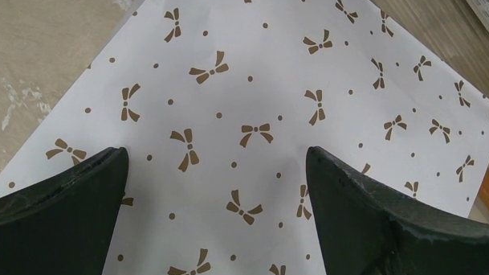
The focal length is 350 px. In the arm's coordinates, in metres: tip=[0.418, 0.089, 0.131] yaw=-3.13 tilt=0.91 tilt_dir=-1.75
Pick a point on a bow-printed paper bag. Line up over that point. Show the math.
Bow-printed paper bag: at (257, 66)
Going straight down, the gripper lands at: (214, 152)
Offset right in the picture ≈ 0.020 m
Offset up in the picture ≈ 0.039 m
Picture right, in the arm's axes = (cos(yaw), sin(yaw)) = (cos(-3.13), sin(-3.13)) = (-1.000, -0.012)
Picture up, in the arm's axes = (-sin(yaw), cos(yaw)) = (0.012, -1.000)
Move = offset right · picture right + offset up · picture up = 0.020 · (-1.000, -0.012) + 0.039 · (0.012, -1.000) = (-0.020, -0.039) m
Target = tip + move = (0.418, 0.089) + (-0.020, -0.039) = (0.398, 0.050) m
Distance to move = √((-0.020)² + (-0.039)²) = 0.044 m
Already lined up (within 0.02 m)? 0.044 ≥ 0.02, so no
